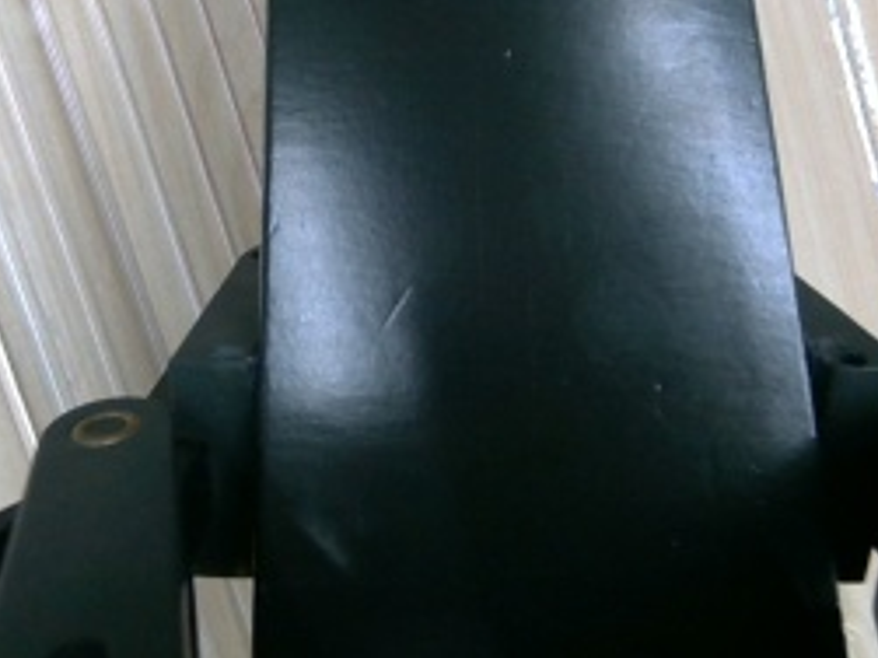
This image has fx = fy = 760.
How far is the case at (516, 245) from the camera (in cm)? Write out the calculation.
True size ≈ 5.2 cm
Endpoints: (264, 245), (788, 245)
Size in pixels = 788 − 264 = 524 px
Distance = focal length × true size / size in pixels = 760 × 5.2 / 524 = 7.5 cm
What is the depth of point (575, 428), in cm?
7.2
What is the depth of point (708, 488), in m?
0.071
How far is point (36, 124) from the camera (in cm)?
15.7
